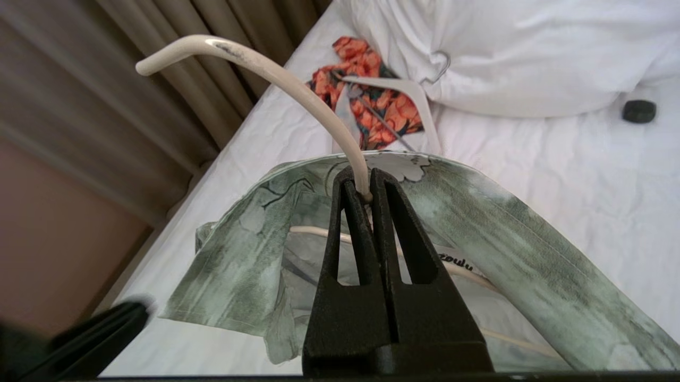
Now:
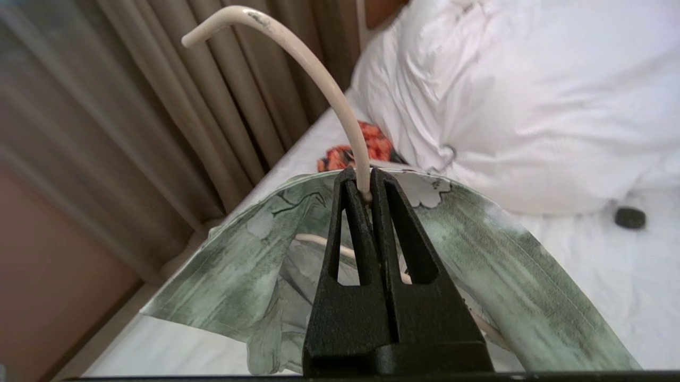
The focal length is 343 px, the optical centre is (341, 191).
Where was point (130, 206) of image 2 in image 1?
[123, 156]
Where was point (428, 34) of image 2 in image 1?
out of view
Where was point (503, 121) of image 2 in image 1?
[501, 15]
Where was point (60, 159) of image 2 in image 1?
[37, 114]
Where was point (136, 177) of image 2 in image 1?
[122, 126]
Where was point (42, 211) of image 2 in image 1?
[34, 169]
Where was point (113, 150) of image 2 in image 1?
[92, 99]
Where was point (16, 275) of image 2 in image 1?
[26, 233]
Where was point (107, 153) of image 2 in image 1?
[85, 103]
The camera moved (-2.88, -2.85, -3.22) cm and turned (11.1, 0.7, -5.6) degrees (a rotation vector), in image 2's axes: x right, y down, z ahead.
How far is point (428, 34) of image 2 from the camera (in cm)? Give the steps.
In image 1: out of view, so can't triangulate
Depth ≈ 90.0 cm
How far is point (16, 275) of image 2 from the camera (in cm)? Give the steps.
In image 1: (26, 233)
Lens distortion: small
With the camera's turn undone = (26, 233) rotated by (-11.1, -0.7, 5.6) degrees = (1, 270)
Parallax in x = 1 - 16 = -15 px
Pixels from centre = 1 - 341 = -340 px
Depth = (focal length * move right - pixels from centre * move ahead) / parallax = (343 * (-2.88) - (-340) * (-3.22)) / (-15) = (-987.84 - 1094.8) / (-15) = -2082.64 / (-15) = 138.8 cm
